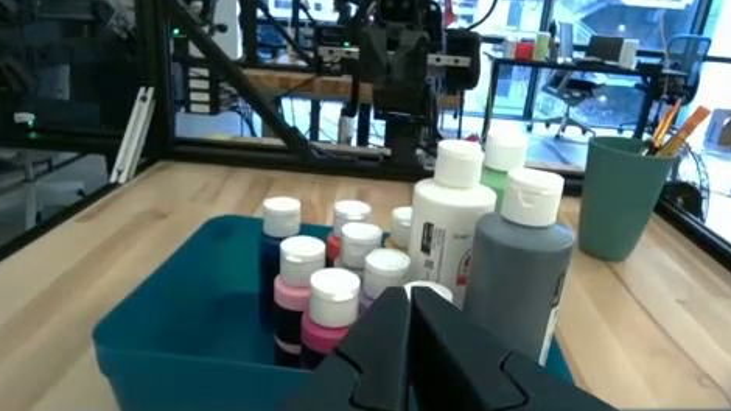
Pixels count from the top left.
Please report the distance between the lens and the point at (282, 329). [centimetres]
About 30.4 centimetres

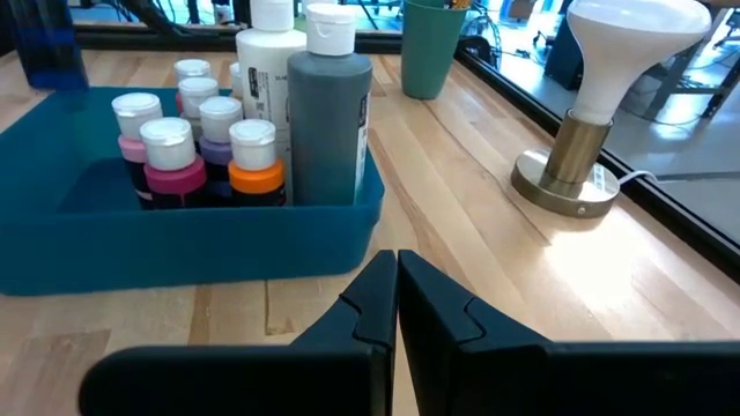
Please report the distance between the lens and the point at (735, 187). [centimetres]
About 231.9 centimetres

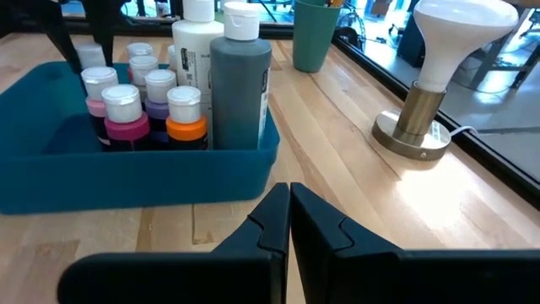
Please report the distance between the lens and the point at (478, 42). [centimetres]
About 26.8 centimetres

